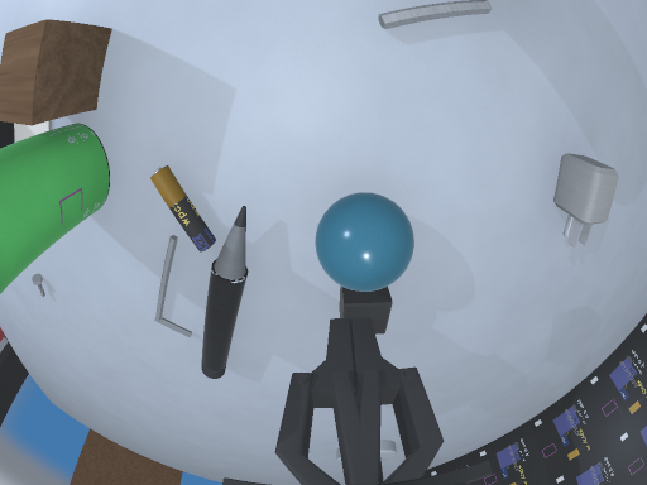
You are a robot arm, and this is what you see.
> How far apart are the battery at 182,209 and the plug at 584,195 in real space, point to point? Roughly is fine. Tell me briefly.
About 8 inches, straight-line.
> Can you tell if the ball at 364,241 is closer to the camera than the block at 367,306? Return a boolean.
true
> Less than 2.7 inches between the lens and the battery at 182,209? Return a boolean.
false
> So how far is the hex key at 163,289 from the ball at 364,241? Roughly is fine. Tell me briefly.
I'd say 5 inches.
